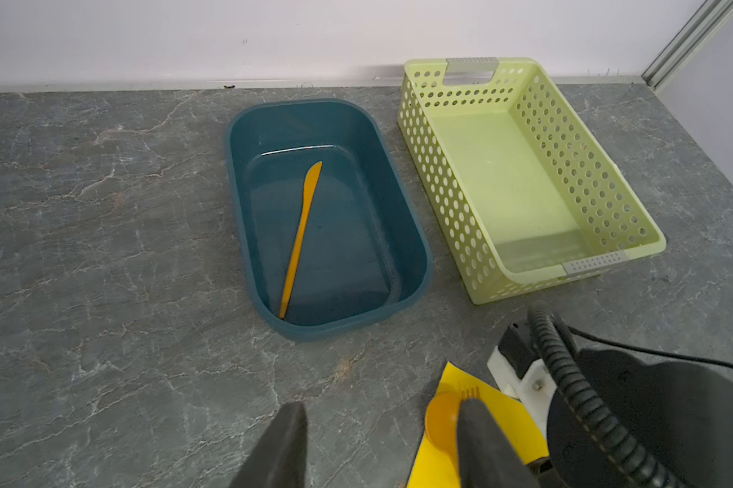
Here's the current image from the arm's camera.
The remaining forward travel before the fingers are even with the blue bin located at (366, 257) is 0.283 meters.
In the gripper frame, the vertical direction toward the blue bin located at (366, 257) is down.
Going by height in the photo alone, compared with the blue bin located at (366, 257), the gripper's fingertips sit lower.
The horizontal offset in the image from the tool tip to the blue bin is 0.005 meters to the left.
